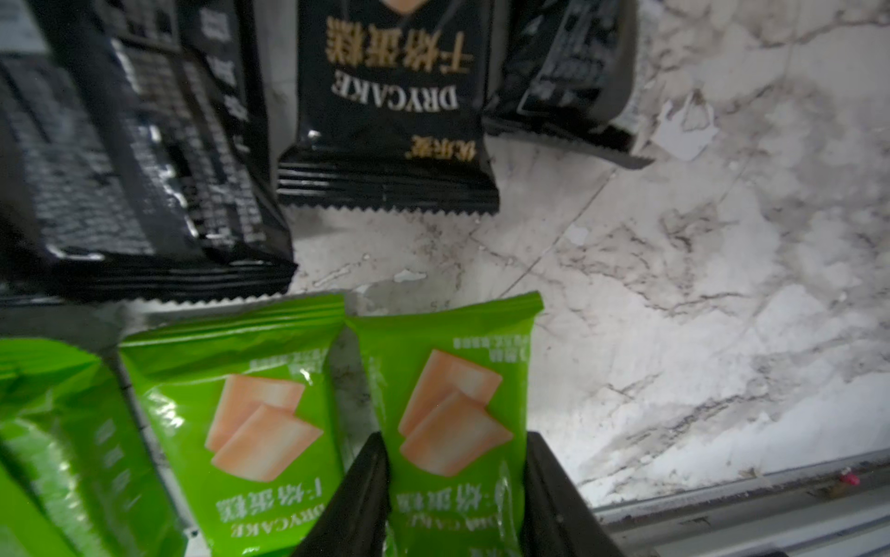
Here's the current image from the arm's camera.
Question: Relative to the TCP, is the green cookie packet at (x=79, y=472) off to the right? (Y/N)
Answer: N

